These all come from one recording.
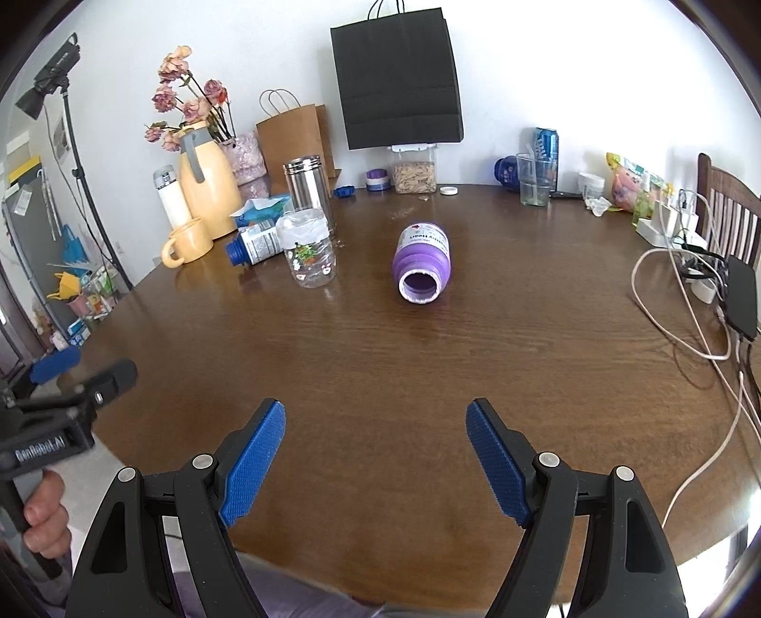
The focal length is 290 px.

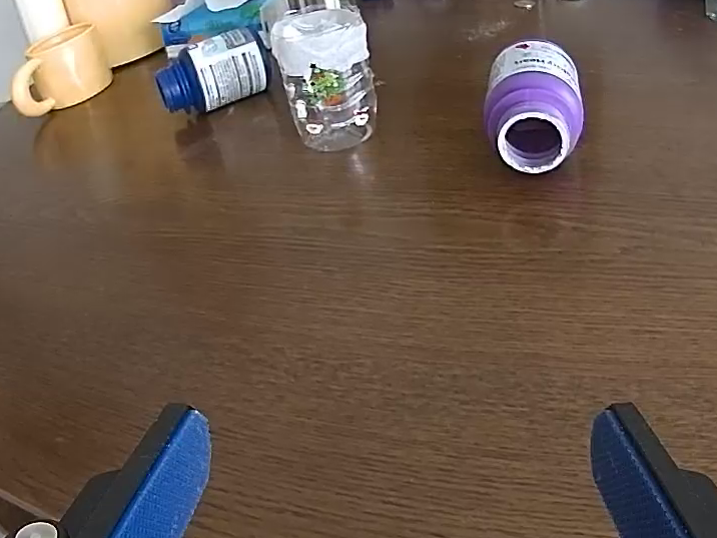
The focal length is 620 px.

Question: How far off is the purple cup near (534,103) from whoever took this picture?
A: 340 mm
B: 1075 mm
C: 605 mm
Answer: A

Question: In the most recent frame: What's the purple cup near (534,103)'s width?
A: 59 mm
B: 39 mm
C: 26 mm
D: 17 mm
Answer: A

